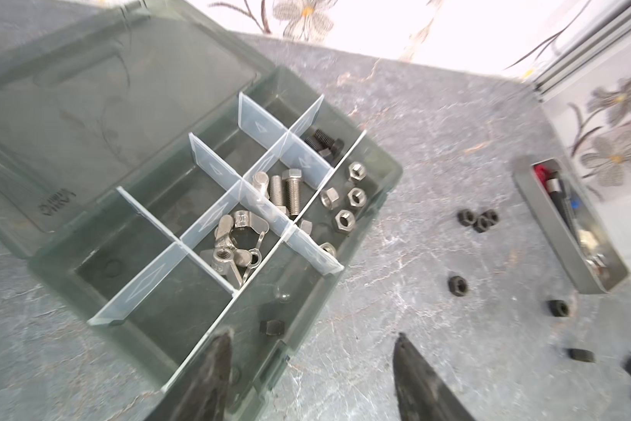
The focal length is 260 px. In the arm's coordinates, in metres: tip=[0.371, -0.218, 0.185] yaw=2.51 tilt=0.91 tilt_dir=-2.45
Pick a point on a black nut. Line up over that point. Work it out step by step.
Black nut: at (272, 327)
Going straight down, the gripper lands at: (255, 332)
Gap right in the image ≈ 0.016 m
Gap up in the image ≈ 0.003 m
Image right, in the arm's axes = (cos(yaw), sin(yaw)) = (cos(2.51), sin(2.51)) = (-0.807, 0.590)
Image up, in the arm's axes = (-sin(yaw), cos(yaw)) = (-0.590, -0.807)
Move = gap right × image right + gap up × image up = 0.016 × (-0.807, 0.590) + 0.003 × (-0.590, -0.807) = (-0.015, 0.007) m
Goal = tip + move = (0.371, -0.218) + (-0.015, 0.007) = (0.356, -0.211) m
Distance to move = √((-0.015)² + 0.007²) = 0.017 m
Lined up to begin with (within 0.02 m)? 0.017 < 0.02, so yes
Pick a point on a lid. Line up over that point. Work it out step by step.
Lid: at (94, 91)
Going straight down, the gripper lands at: (255, 332)
Gap right in the image ≈ -0.193 m
Gap up in the image ≈ 0.227 m
Image right, in the arm's axes = (cos(yaw), sin(yaw)) = (cos(2.51), sin(2.51)) = (-0.807, 0.590)
Image up, in the arm's axes = (-sin(yaw), cos(yaw)) = (-0.590, -0.807)
Move = gap right × image right + gap up × image up = -0.193 × (-0.807, 0.590) + 0.227 × (-0.590, -0.807) = (0.022, -0.297) m
Goal = tip + move = (0.371, -0.218) + (0.022, -0.297) = (0.393, -0.515) m
Distance to move = √(0.022² + (-0.297)²) = 0.298 m
Lined up to begin with (within 0.02 m)? 0.298 ≥ 0.02, so no
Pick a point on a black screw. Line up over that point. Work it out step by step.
Black screw: at (326, 141)
Going straight down, the gripper lands at: (255, 332)
Gap right in the image ≈ 0.072 m
Gap up in the image ≈ 0.205 m
Image right, in the arm's axes = (cos(yaw), sin(yaw)) = (cos(2.51), sin(2.51)) = (-0.807, 0.590)
Image up, in the arm's axes = (-sin(yaw), cos(yaw)) = (-0.590, -0.807)
Move = gap right × image right + gap up × image up = 0.072 × (-0.807, 0.590) + 0.205 × (-0.590, -0.807) = (-0.179, -0.123) m
Goal = tip + move = (0.371, -0.218) + (-0.179, -0.123) = (0.192, -0.341) m
Distance to move = √((-0.179)² + (-0.123)²) = 0.217 m
Lined up to begin with (within 0.02 m)? 0.217 ≥ 0.02, so no
